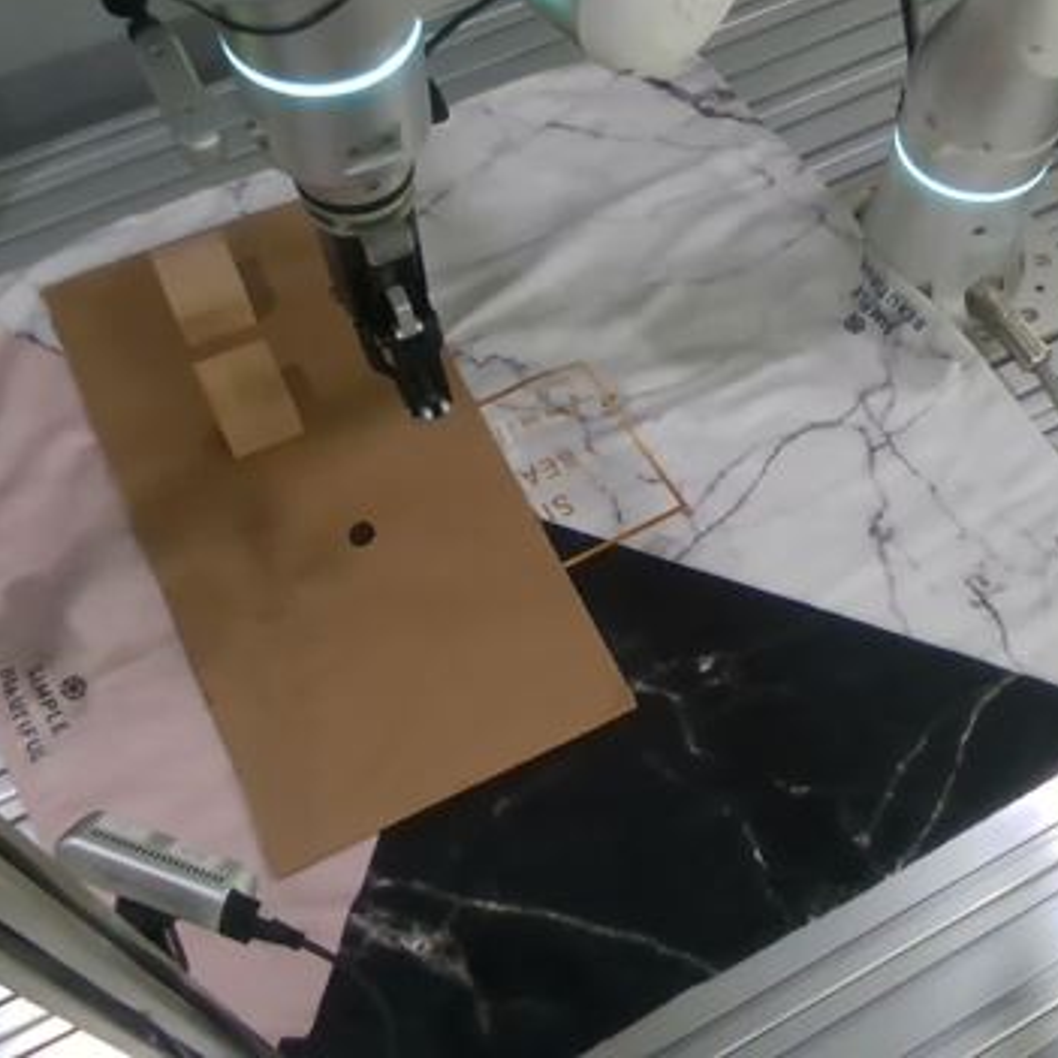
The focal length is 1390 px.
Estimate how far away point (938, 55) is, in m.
1.008
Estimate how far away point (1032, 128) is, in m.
1.018
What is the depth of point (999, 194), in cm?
108.0
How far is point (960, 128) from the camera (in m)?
1.027
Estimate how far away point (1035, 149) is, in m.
1.043
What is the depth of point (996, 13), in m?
0.937
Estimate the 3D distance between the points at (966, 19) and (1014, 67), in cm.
4.8
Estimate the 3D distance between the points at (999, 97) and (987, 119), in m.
0.022
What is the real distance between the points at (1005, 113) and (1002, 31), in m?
0.071
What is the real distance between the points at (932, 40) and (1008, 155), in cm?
10.2
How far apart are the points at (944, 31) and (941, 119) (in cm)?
6.4
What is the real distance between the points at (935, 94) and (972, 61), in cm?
4.7
